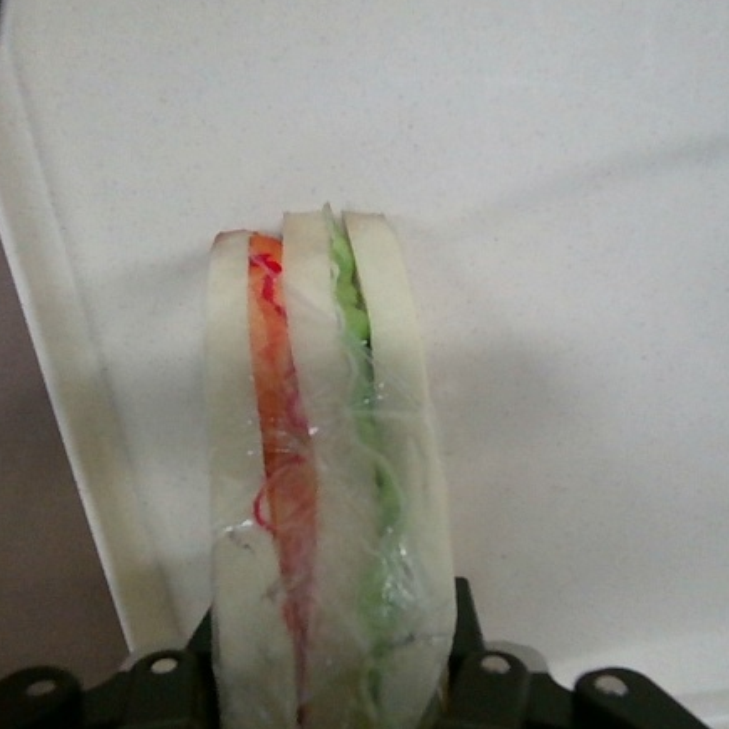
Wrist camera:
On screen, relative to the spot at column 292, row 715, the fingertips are higher.
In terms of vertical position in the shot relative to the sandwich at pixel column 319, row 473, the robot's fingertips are further down.
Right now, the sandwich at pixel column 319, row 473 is 2.1 in from the gripper tips.
